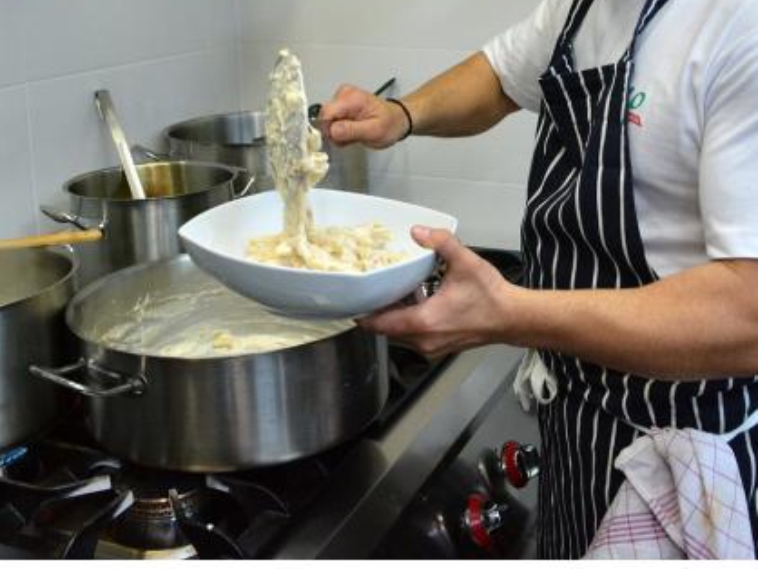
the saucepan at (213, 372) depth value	1.62 metres.
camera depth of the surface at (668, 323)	1.50 metres.
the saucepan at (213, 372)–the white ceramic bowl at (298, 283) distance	0.19 metres.
